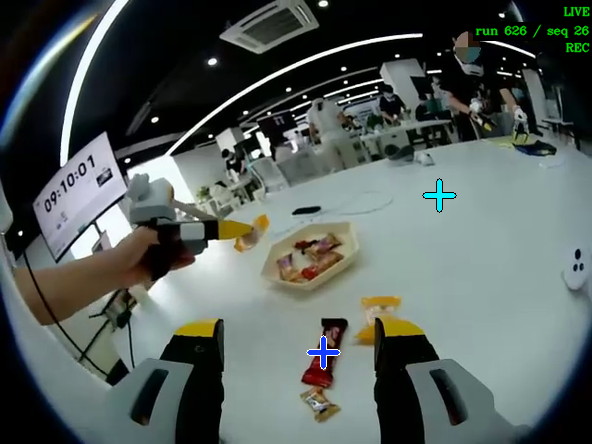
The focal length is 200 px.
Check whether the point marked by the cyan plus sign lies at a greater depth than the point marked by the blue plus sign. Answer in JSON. {"answer": true}
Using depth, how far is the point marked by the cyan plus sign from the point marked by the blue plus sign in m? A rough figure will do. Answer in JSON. {"answer_m": 0.5}
